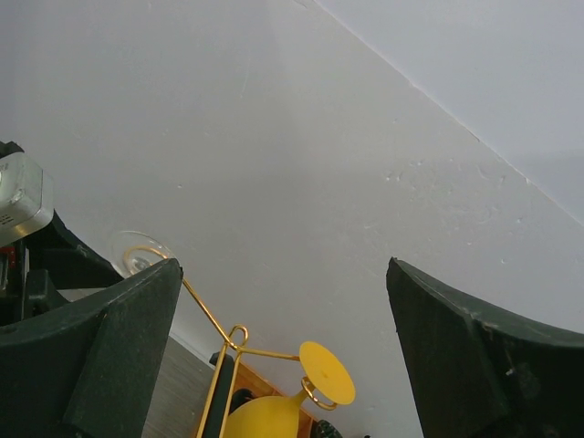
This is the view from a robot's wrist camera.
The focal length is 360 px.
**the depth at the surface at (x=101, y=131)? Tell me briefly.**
60.0 cm.

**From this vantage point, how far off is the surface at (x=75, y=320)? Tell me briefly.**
Close to 8.2 cm.

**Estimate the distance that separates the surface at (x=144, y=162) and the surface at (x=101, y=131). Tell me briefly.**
9.0 cm

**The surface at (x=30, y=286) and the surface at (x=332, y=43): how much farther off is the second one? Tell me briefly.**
Roughly 30.1 cm farther from the camera.

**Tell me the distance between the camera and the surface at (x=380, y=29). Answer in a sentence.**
That's 49.1 cm.

